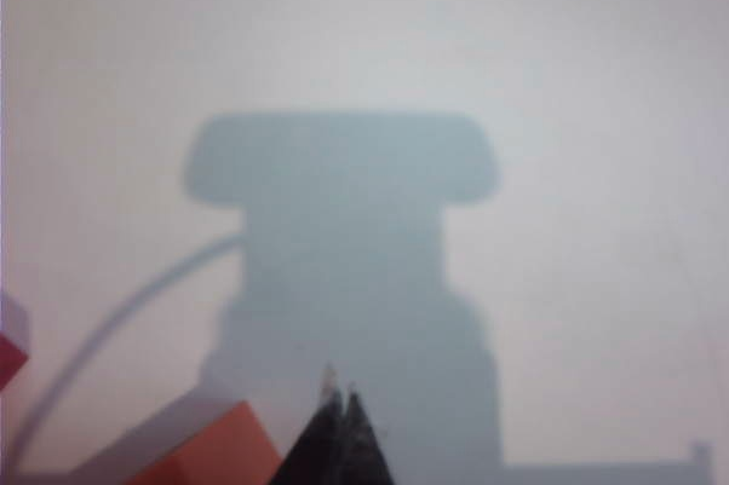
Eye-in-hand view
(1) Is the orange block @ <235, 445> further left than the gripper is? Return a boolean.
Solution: True
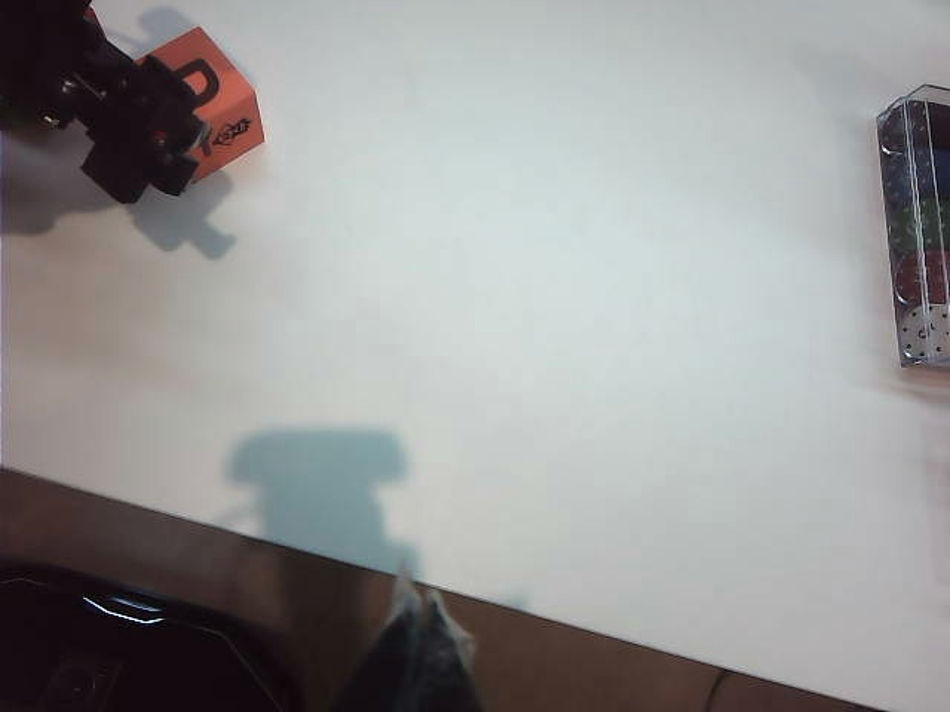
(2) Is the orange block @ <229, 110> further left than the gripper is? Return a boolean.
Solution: True
